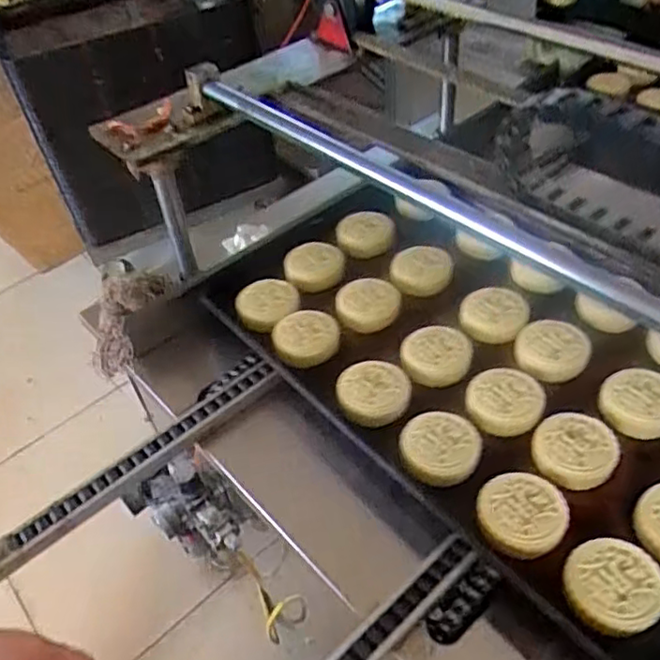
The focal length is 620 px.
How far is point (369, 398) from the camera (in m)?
0.625
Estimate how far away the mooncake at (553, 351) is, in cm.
66.4
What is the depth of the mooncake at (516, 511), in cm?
53.5
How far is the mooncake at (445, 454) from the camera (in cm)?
58.6
